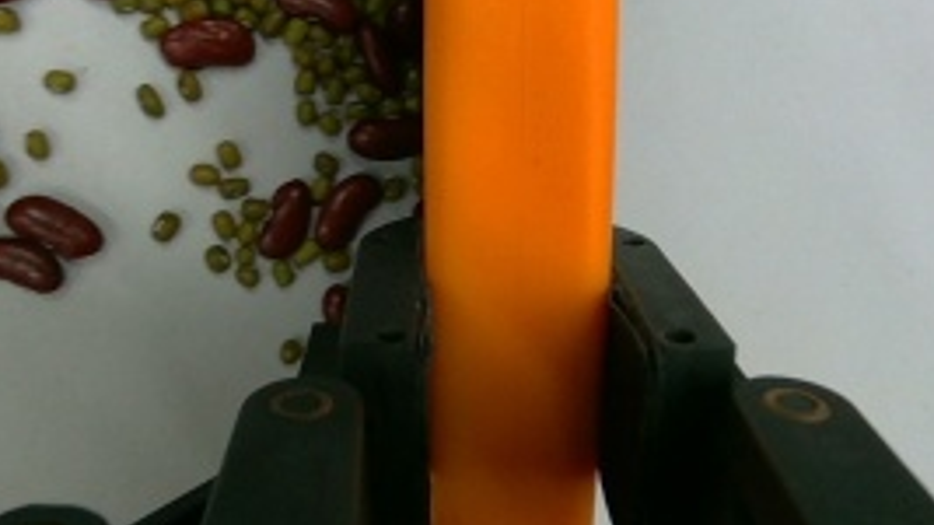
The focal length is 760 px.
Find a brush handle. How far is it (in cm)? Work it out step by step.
Location: (519, 162)
Edge pixels: (426, 229), (612, 232)
Size in pixels = √((612 − 426)² + (232 − 229)²) = 186 px
Actual size ≈ 2.0 cm
Depth = focal length × actual size / size in pixels = 760 × 2.0 / 186 = 8.2 cm
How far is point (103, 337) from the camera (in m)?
0.14
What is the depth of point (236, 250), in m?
0.14
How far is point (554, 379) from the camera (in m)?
0.08
